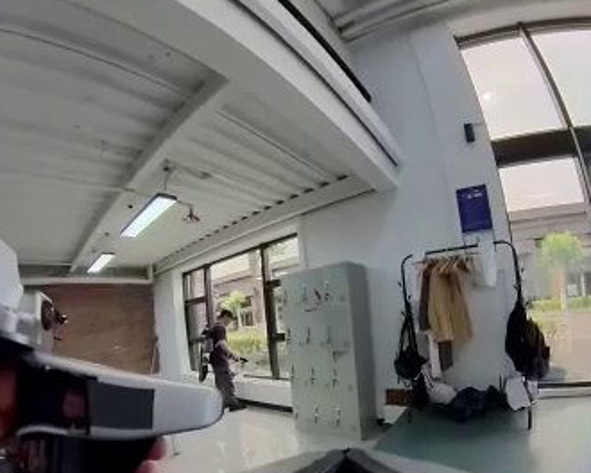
Work out how far the spot at pixel column 368, row 242 is from the camera's viewpoint. I need it in metres. Answer: 3.03 m
How far into the scene is the spot at pixel column 541, row 120, counting from the camera (metres)? Answer: 2.26 m
Could you estimate how much farther the spot at pixel column 240, row 298 is from the camera than the spot at pixel column 303, row 180 (metres)? Answer: 1.41 m
At what distance from the camera does the spot at pixel column 264, row 149 appear (metres)? Answer: 2.70 m
The spot at pixel column 368, row 242 to the spot at pixel column 264, row 149, how far (metres)? Answer: 1.46 m
How far is the spot at pixel column 522, row 160 from where the picture was taken (metres)? Answer: 2.31 m
